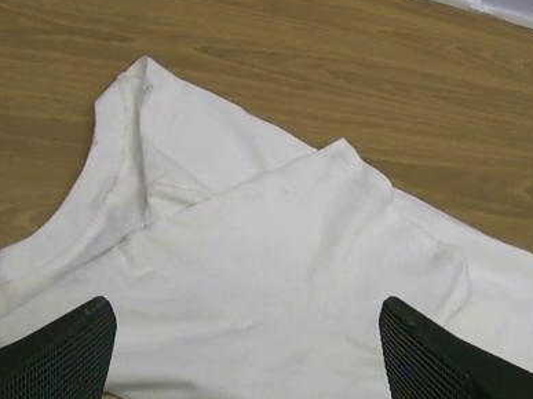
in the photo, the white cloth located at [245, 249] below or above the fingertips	Above.
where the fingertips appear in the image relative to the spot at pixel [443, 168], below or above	Below.
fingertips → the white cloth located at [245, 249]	22.3 centimetres.
